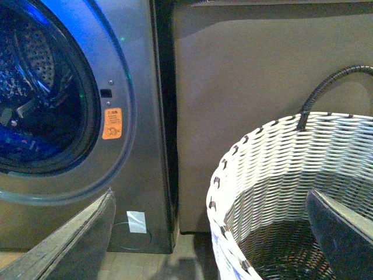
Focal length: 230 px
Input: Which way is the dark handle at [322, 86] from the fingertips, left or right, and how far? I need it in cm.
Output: 19.9 centimeters right, more or less.
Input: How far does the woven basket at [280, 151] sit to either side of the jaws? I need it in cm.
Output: Roughly 14.7 centimeters right for the woven basket at [280, 151].
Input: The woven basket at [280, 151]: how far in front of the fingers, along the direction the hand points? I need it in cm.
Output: 25.2 centimeters forward.
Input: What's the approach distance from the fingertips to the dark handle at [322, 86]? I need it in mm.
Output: 273 millimeters in the pointing direction.
